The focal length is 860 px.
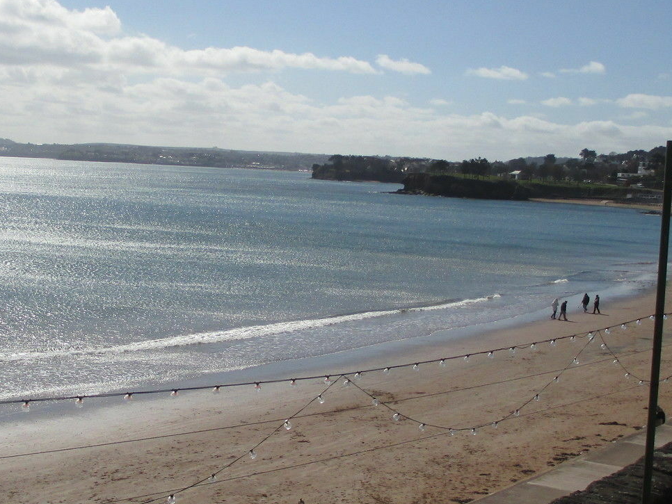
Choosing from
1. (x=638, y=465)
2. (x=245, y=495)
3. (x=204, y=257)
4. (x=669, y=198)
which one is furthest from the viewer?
(x=204, y=257)

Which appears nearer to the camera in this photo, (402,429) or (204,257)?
(402,429)

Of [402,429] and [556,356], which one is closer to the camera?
[402,429]

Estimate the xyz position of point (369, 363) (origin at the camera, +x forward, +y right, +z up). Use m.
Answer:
(34.27, 1.23, -4.42)

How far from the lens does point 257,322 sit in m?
42.1

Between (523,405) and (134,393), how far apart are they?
12.3 m

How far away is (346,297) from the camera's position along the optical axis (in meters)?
51.7

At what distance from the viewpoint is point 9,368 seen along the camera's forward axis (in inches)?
1190

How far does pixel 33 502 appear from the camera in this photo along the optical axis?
1759cm

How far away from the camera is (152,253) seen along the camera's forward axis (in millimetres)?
67639

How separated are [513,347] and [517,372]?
17.1 ft

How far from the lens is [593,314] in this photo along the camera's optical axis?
4926 centimetres

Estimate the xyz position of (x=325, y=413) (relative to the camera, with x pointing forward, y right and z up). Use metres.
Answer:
(26.18, -0.39, -4.88)

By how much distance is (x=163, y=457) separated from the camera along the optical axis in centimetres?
2119

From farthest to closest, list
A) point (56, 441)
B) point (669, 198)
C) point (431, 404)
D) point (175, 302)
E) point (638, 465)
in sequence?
point (175, 302) → point (431, 404) → point (56, 441) → point (638, 465) → point (669, 198)

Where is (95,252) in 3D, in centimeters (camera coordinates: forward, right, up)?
(6636, -1915, -6)

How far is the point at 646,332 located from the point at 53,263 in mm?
37927

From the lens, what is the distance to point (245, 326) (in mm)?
40781

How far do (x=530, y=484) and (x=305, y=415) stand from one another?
9.63 m

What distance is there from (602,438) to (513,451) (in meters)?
2.85

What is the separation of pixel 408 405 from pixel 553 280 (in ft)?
135

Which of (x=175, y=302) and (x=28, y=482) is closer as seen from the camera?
(x=28, y=482)

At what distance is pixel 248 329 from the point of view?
4015 centimetres
